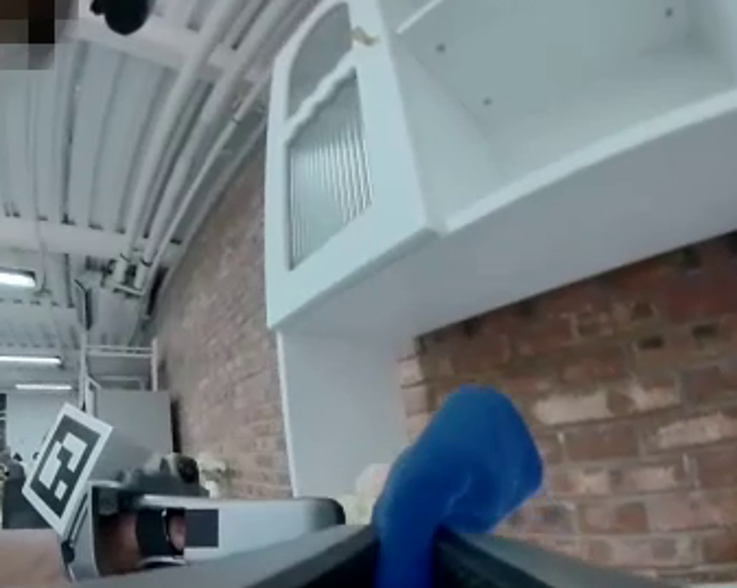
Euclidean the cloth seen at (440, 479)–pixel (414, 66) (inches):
19.3
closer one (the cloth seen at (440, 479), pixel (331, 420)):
cloth seen at (440, 479)
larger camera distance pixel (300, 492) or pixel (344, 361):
pixel (344, 361)
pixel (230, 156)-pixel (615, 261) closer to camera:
pixel (615, 261)
